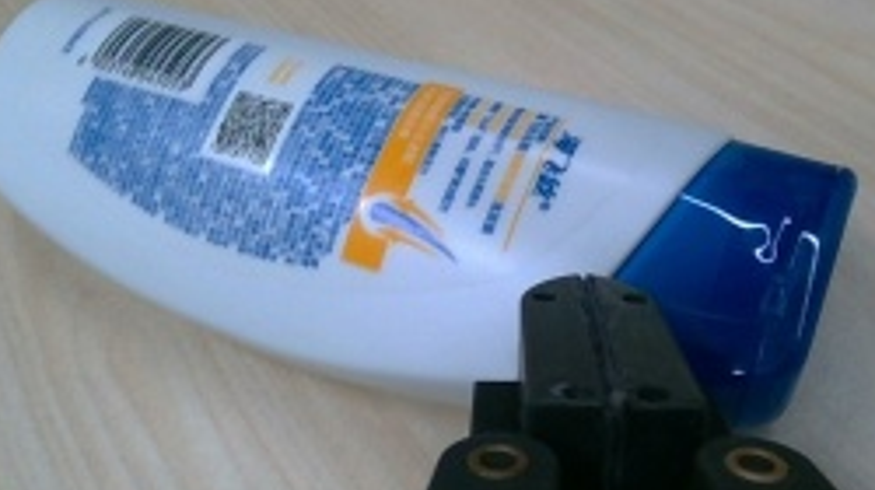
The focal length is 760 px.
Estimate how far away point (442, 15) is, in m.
0.185
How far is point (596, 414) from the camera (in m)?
0.073
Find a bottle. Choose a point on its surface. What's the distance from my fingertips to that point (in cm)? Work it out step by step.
Where the fingertips would meet: pixel (566, 324), depth ≈ 11.2 cm
Bottle: pixel (330, 194), depth ≈ 12.6 cm
Forward = object depth - fingertip depth = 12.6 - 11.2 = 1.4 cm
Right of the fingertips ≈ -3.8 cm
Down from the fingertips ≈ -2.1 cm
Total distance = √(forward² + right² + down²) = √(1.4² + (-3.8)² + (-2.1)²) = 4.6 cm
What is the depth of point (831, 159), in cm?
15.0
